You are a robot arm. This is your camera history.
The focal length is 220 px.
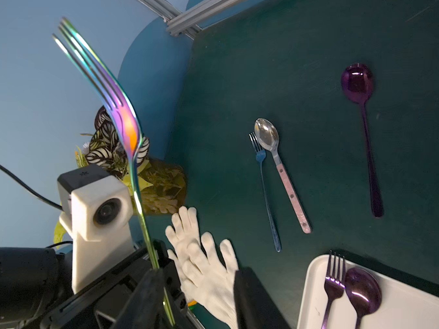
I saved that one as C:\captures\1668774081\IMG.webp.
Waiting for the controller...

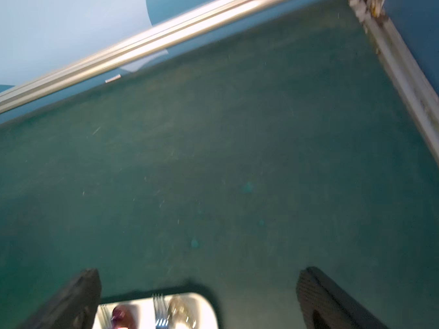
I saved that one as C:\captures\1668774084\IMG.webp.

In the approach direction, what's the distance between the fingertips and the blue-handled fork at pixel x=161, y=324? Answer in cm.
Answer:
12.8cm.
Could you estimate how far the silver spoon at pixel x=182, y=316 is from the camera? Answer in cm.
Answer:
32.0cm.
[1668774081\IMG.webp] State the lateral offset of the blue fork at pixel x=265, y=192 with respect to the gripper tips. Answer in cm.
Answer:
13.2cm to the right.
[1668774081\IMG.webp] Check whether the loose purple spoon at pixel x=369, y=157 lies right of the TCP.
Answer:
Yep.
